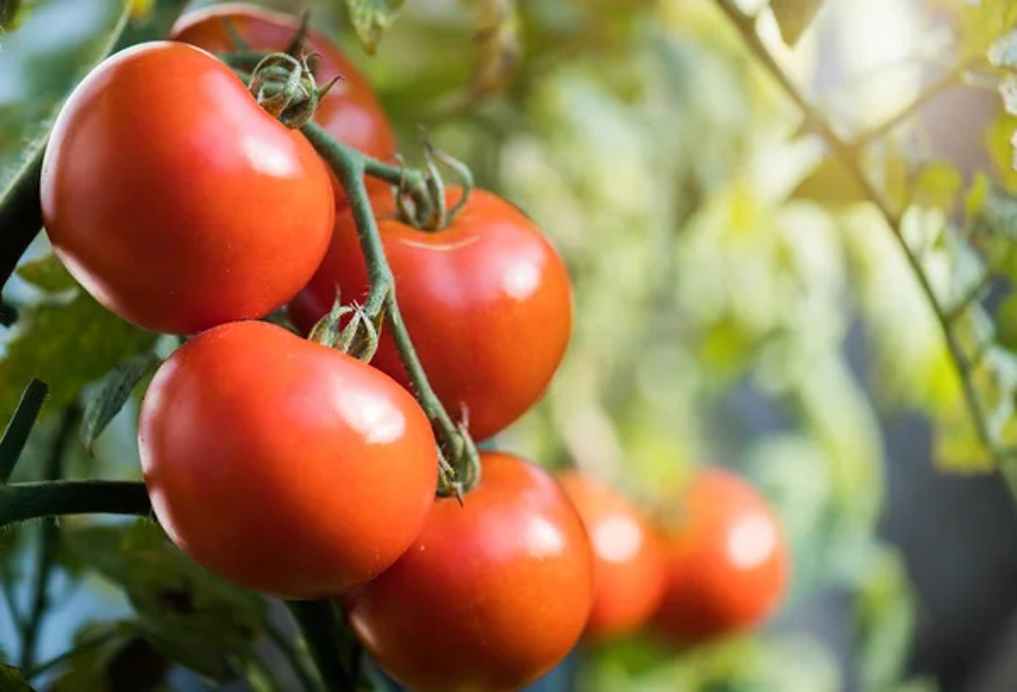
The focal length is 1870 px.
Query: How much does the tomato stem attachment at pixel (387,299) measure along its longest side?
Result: 9.8 centimeters
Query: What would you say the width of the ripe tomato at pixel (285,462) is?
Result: 6.9 centimeters
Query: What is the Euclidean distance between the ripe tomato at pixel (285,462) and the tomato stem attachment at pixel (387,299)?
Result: 5.2 centimeters
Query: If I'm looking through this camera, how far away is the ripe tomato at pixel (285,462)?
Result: 42.1 centimeters
